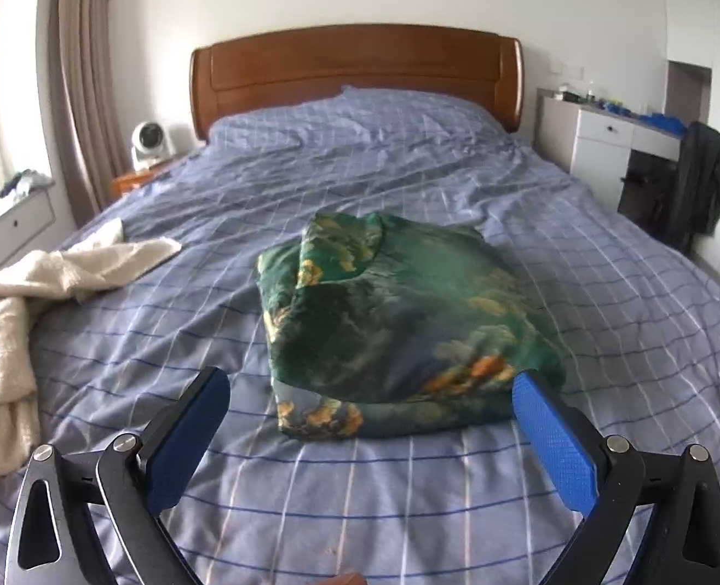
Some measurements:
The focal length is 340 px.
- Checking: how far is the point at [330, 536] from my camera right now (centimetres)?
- Estimated at 19.1 cm.
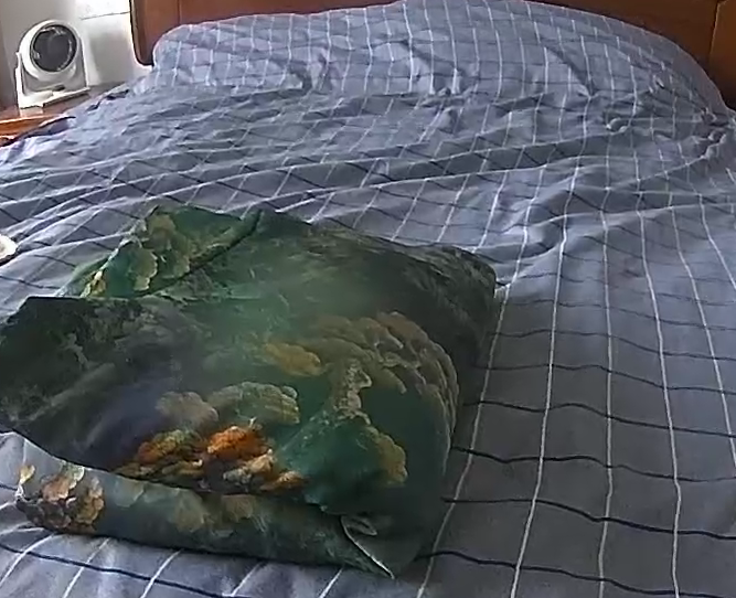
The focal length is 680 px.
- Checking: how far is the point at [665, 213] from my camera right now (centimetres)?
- Estimated at 81.4 cm.
